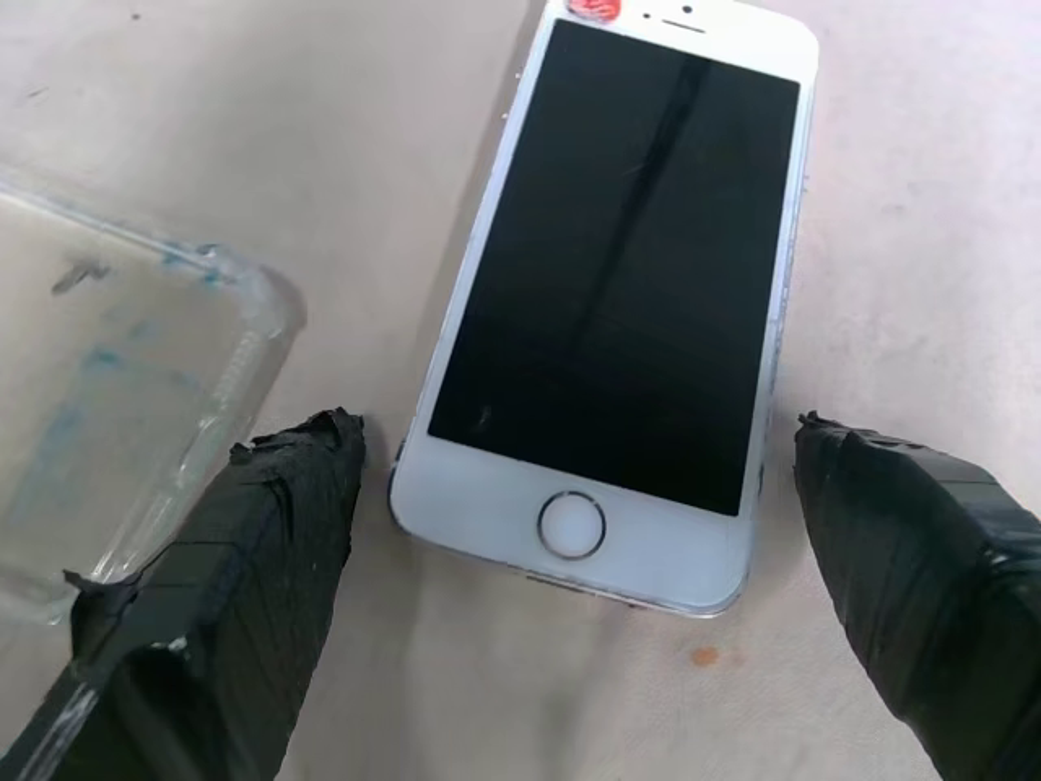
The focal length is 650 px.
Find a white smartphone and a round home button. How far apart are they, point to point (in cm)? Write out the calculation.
White smartphone: pixel (583, 448), depth ≈ 9.5 cm
Round home button: pixel (573, 527), depth ≈ 9.2 cm
Difference across the image ≈ 1.1 cm
Depth difference = 9.5 - 9.2 = 0.3 cm
Distance = √(difference across the image² + depth difference²) = √(1.1² + 0.3²) = 1.1 cm
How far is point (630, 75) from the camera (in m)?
0.113
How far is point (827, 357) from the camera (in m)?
0.109
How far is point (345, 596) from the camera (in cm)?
9.2
